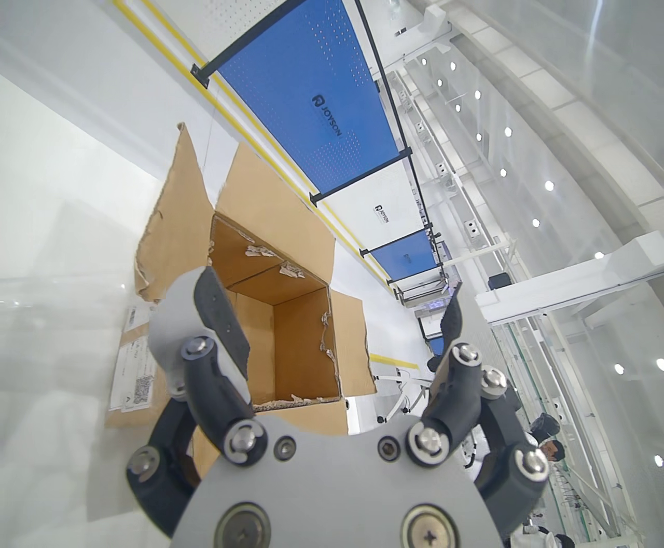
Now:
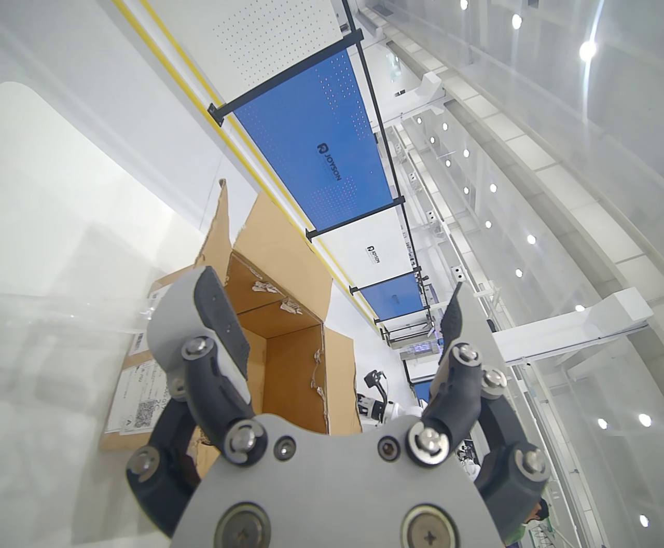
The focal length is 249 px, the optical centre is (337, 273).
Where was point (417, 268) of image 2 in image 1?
[428, 224]
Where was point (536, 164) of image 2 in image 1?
[554, 102]
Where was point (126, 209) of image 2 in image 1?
[101, 180]
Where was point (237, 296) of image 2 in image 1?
[230, 262]
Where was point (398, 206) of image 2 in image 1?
[405, 160]
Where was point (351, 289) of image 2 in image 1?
[362, 252]
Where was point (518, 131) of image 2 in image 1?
[533, 66]
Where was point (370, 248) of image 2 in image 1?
[378, 207]
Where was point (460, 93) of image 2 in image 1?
[468, 26]
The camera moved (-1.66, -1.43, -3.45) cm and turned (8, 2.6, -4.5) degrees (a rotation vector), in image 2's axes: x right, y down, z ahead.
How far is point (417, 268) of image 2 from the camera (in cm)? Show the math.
Match in image 1: (428, 224)
Lens distortion: small
Without the rotation = (428, 224) rotated by (-8, -2.6, 4.5) degrees = (416, 266)
Parallax in y = 266 - 268 = -2 px, too small to triangulate
Depth by eye ≈ 354.8 cm
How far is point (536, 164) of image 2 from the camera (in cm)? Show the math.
Match in image 1: (554, 102)
Lens distortion: too large to triangulate
Depth by eye ≈ 446.7 cm
